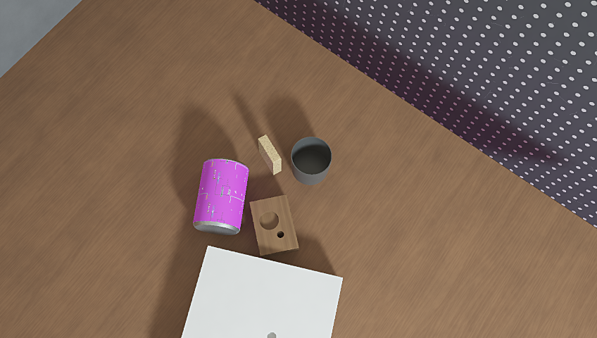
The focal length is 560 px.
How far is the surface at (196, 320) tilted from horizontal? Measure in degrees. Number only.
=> 0
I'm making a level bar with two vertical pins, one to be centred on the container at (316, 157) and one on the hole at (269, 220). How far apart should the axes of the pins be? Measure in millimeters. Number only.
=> 120
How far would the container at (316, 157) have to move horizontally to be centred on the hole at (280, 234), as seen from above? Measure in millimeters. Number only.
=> 132
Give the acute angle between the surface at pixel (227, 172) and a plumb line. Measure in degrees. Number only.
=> 76
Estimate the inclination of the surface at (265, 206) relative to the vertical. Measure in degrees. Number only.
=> 90
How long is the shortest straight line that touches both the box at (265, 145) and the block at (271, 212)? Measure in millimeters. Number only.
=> 46
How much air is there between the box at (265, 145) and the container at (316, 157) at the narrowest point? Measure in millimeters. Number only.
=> 16
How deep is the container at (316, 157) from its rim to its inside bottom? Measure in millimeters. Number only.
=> 55
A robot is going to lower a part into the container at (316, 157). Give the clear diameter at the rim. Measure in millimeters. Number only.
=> 64
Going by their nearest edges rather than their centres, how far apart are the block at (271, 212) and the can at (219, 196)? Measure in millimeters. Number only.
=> 8
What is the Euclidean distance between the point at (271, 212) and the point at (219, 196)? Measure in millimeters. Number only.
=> 95
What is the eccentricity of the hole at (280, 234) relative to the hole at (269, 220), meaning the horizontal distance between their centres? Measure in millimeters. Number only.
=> 29
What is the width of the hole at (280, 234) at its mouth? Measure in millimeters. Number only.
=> 11
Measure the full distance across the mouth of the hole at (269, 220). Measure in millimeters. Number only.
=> 31
